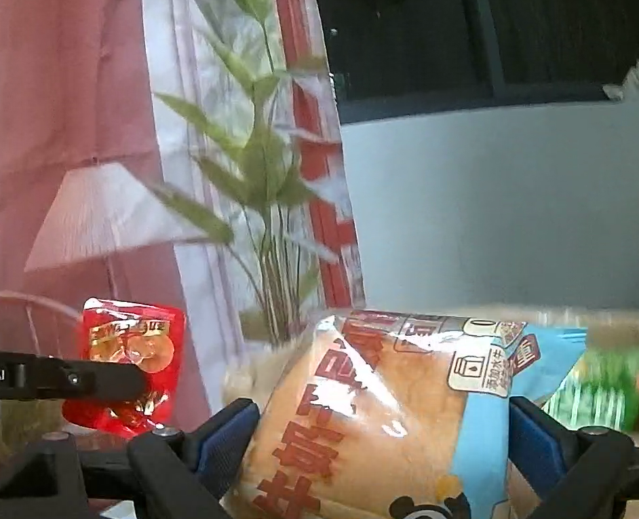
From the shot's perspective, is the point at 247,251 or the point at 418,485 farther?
the point at 247,251

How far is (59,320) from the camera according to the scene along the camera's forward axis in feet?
1.88

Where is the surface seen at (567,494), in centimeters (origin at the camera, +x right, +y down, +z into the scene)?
(3.6, 3.5, 6.3)

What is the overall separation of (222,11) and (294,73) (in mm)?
175

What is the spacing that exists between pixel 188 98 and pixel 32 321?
15.16 inches

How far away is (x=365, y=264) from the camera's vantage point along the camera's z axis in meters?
1.23

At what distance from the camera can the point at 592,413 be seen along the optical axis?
26.0cm

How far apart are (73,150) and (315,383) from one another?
0.59 meters

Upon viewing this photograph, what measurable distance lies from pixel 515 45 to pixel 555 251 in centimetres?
64.7

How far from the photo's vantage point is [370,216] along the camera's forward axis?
4.013 ft

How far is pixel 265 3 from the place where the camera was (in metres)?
0.81

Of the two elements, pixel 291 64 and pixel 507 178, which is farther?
pixel 507 178

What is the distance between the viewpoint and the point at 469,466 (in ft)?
0.33

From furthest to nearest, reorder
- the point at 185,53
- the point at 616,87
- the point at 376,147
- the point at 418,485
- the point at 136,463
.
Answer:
1. the point at 616,87
2. the point at 376,147
3. the point at 185,53
4. the point at 418,485
5. the point at 136,463

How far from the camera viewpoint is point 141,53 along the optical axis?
65.7 centimetres

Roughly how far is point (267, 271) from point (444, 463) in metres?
0.72

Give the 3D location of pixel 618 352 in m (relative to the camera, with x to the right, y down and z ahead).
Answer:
(0.200, 0.062, 0.293)

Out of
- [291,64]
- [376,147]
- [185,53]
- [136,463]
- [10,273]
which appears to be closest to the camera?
[136,463]

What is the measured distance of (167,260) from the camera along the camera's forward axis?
2.267 ft

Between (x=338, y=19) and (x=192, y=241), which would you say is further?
(x=338, y=19)

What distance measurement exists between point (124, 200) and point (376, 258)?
2.358ft

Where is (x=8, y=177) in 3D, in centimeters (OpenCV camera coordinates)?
(-38.3, -10.2, 52.9)

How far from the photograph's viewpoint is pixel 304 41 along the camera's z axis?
0.87 meters
